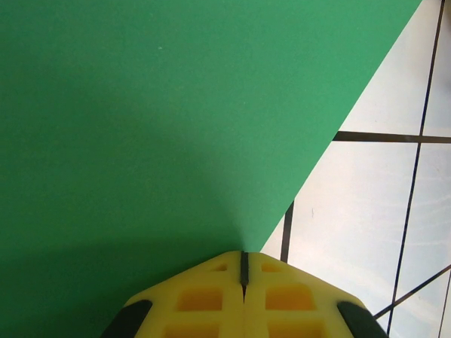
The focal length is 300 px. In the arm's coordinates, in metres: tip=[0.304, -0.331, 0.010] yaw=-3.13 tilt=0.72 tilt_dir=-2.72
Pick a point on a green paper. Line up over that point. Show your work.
Green paper: at (173, 106)
Spot straight below the gripper: (240, 264)
Offset right in the image ≈ -0.020 m
Offset up in the image ≈ 0.050 m
Image right, in the arm's axes = (cos(yaw), sin(yaw)) = (cos(-3.13), sin(-3.13)) = (-1.000, -0.012)
Image up, in the arm's axes = (-sin(yaw), cos(yaw)) = (0.012, -1.000)
Move = offset right · image right + offset up · image up = -0.020 · (-1.000, -0.012) + 0.050 · (0.012, -1.000) = (0.021, -0.050) m
New position = tip + move = (0.304, -0.331) + (0.021, -0.050) = (0.325, -0.381) m
Length of the move = √(0.021² + (-0.050)²) = 0.054 m
Lined up to begin with (within 0.02 m)? 0.054 ≥ 0.02, so no
